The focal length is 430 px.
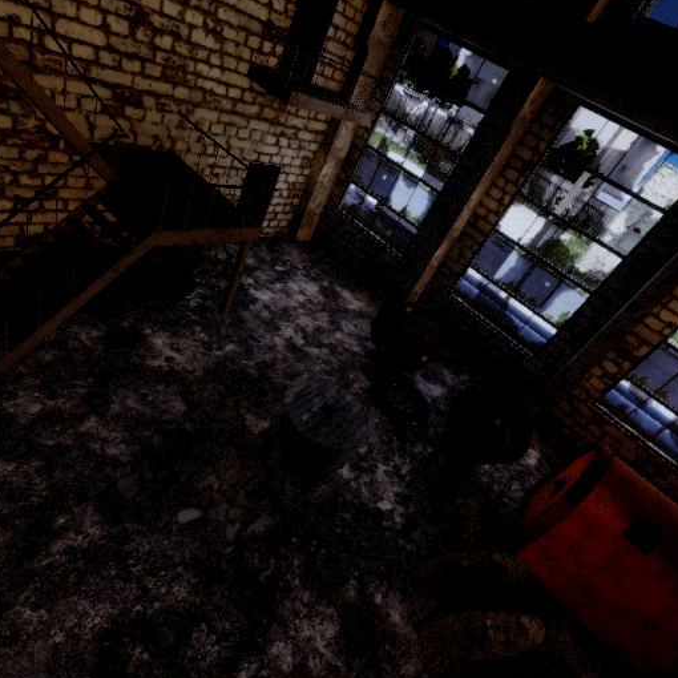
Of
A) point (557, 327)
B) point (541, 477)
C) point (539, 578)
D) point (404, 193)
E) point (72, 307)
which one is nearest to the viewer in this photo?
point (72, 307)

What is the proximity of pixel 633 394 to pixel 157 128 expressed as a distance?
15.1m

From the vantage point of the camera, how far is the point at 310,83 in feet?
35.4

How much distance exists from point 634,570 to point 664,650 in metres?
1.24

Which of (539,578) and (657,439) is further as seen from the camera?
(657,439)

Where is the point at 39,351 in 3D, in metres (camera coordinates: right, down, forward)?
(-4.75, 0.21, 6.65)

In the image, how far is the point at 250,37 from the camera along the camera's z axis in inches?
351

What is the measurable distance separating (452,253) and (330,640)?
9384 millimetres

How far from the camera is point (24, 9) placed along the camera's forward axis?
6.21 metres

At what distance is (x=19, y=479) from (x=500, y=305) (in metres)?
14.4

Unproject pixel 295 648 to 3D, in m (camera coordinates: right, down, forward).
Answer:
(-0.52, 3.70, 4.94)

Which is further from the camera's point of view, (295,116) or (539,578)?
(295,116)

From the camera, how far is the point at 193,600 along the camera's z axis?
16.0 feet

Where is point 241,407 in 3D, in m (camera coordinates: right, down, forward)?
(-1.75, 1.23, 7.49)

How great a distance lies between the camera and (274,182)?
480 inches

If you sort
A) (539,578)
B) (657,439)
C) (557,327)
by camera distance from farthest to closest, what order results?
(657,439), (557,327), (539,578)

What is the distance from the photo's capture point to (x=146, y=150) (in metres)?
8.73

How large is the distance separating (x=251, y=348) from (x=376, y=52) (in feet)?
27.4

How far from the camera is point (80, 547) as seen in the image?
15.8 feet

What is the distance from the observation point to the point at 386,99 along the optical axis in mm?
11828

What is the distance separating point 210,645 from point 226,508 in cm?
163

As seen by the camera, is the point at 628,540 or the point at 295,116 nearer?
the point at 628,540

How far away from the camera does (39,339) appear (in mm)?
6245
